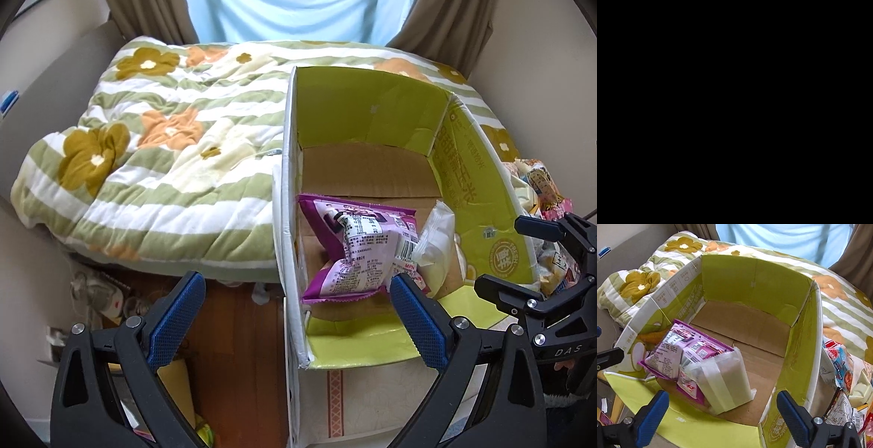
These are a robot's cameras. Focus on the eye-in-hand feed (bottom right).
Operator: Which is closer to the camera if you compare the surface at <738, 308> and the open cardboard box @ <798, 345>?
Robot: The open cardboard box @ <798, 345>
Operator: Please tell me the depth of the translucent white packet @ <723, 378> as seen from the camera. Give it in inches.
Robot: 6.3 in
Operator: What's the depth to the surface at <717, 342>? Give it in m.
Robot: 0.224 m
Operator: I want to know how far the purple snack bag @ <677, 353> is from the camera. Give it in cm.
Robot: 17.1 cm
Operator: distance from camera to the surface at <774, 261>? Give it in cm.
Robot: 82.3 cm
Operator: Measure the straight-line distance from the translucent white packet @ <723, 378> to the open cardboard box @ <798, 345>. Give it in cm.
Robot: 13.1 cm
